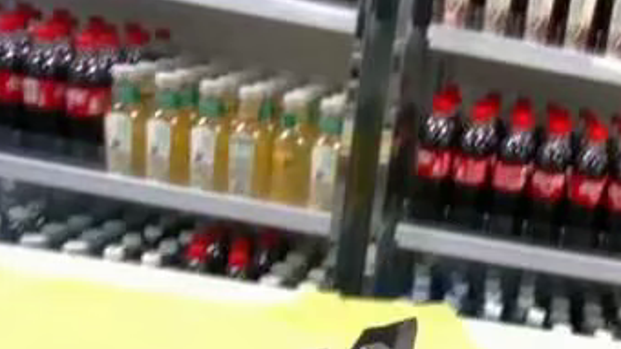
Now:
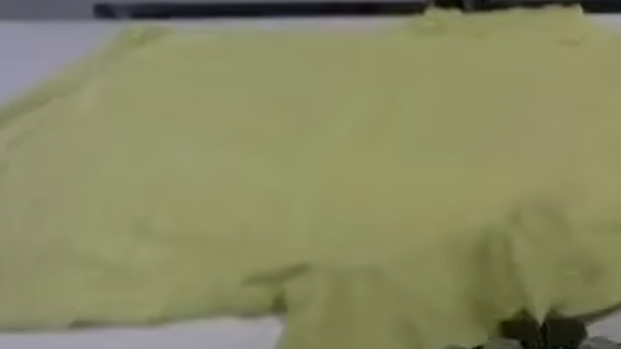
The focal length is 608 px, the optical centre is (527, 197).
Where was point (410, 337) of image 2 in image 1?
out of view
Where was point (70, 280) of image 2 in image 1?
out of view
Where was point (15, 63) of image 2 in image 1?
out of view
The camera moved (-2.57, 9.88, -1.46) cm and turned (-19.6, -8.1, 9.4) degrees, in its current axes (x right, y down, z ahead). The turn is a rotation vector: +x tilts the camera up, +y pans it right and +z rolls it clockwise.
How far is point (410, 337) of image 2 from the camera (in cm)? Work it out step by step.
Same point in image 1: out of view, so can't triangulate
Estimated depth ≈ 26.9 cm
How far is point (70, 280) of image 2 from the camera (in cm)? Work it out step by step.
Same point in image 1: out of view, so can't triangulate
Estimated depth ≈ 29.0 cm
